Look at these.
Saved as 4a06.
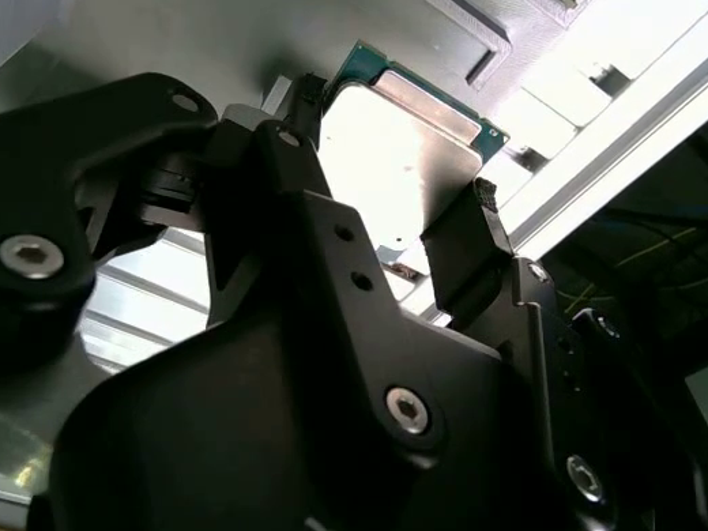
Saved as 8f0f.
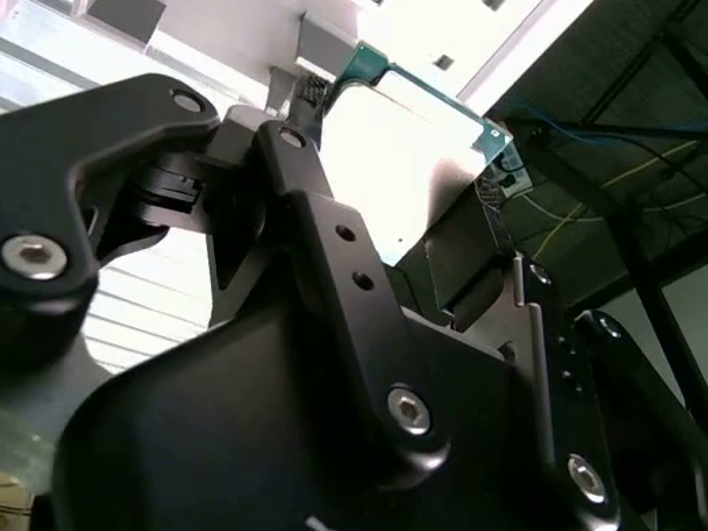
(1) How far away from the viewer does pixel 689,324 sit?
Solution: About 1267 millimeters.
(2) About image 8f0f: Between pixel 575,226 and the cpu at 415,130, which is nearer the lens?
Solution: The cpu at 415,130.
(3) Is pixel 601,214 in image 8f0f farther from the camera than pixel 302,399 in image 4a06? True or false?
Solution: True.
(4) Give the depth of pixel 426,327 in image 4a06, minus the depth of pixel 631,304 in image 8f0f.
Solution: -1559 millimeters.
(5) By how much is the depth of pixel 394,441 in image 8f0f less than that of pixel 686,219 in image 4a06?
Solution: 1062 millimeters.
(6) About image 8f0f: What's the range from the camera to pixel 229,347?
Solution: About 75 millimeters.
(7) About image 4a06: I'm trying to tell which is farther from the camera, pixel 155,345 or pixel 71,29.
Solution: Pixel 155,345.
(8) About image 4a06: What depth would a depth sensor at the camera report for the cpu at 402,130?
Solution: About 147 millimeters.
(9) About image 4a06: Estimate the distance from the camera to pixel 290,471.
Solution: About 64 millimeters.
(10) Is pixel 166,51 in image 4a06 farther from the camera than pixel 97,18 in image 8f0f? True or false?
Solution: False.
